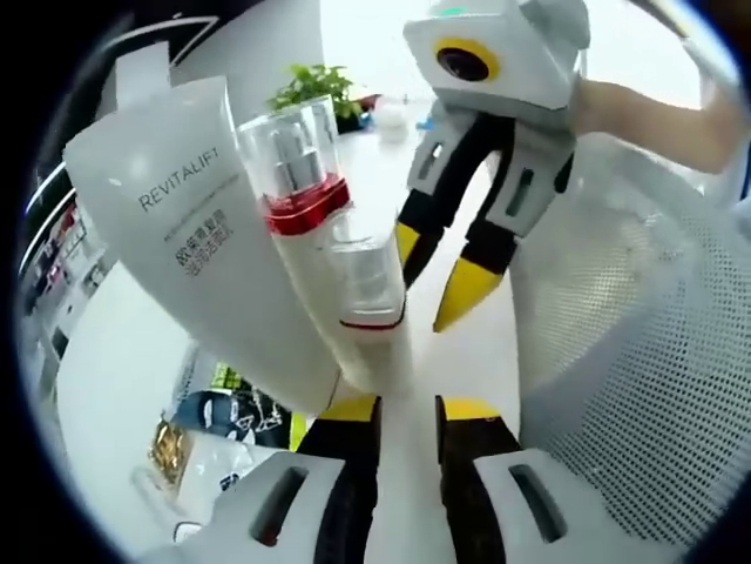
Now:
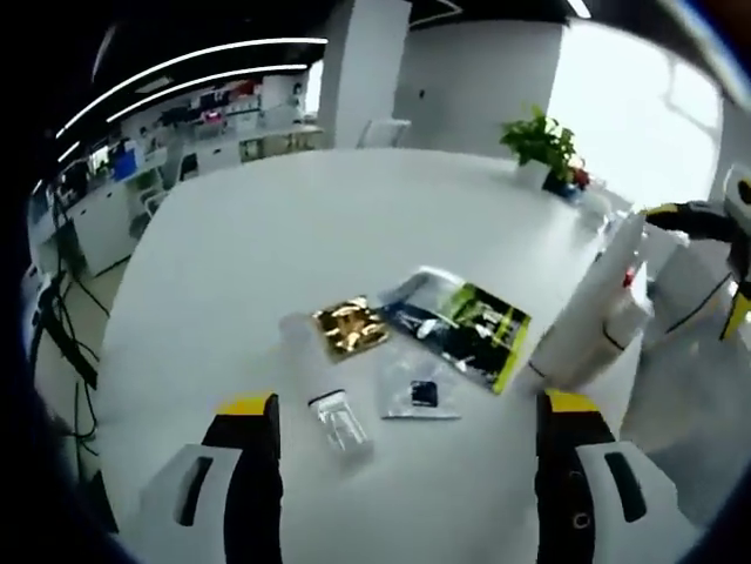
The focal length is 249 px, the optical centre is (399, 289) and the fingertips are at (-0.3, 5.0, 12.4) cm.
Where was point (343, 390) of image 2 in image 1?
[185, 521]
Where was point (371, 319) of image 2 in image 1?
[175, 431]
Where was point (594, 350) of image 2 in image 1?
[355, 345]
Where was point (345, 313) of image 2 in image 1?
[162, 437]
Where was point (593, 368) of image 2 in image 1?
[383, 358]
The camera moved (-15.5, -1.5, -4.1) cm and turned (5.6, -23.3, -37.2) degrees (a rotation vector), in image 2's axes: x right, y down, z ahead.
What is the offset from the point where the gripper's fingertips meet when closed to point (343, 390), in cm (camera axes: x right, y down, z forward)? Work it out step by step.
Match in image 1: (185, 521)
Lens distortion: too large to triangulate
Depth: about 15.7 cm
Right of the camera: about -3.8 cm
Down from the camera: about 6.9 cm
Offset = (right, down, depth) - fingertips = (-3.8, 6.9, 15.7) - (-0.3, 5.0, 12.4) = (-3.5, 1.9, 3.3) cm
Would closing now pinch that exact spot? no
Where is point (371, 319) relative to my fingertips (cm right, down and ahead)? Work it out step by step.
Match in image 1: (175, 431)
Lens distortion: too large to triangulate
Depth: about 24.1 cm
Right of the camera = (x - centre x) * depth / focal length = (371 - 399) * 24.1 / 249 = -2.7 cm
Down from the camera = (y - centre y) * depth / focal length = (319 - 289) * 24.1 / 249 = 2.9 cm
Offset = (right, down, depth) - fingertips = (-2.7, 2.9, 24.1) - (-0.3, 5.0, 12.4) = (-2.4, -2.1, 11.7) cm
Would closing now pinch that exact spot? no
